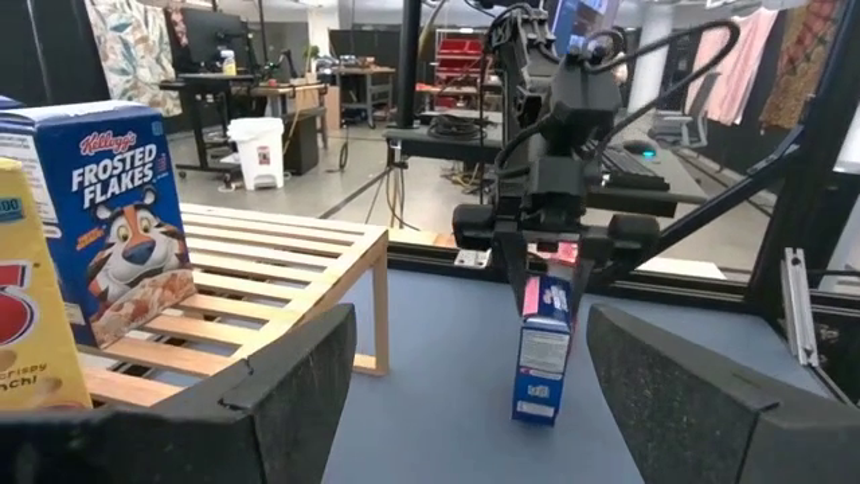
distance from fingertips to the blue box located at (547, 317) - 26.5 cm
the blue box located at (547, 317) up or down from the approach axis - down
